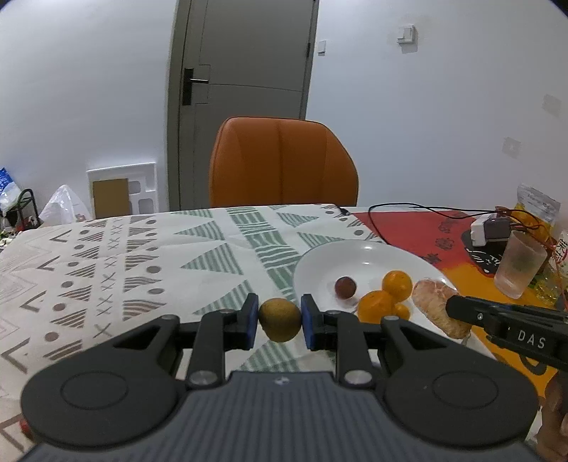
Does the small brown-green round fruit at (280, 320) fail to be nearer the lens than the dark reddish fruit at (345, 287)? No.
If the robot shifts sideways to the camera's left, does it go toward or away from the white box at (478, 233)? Away from.
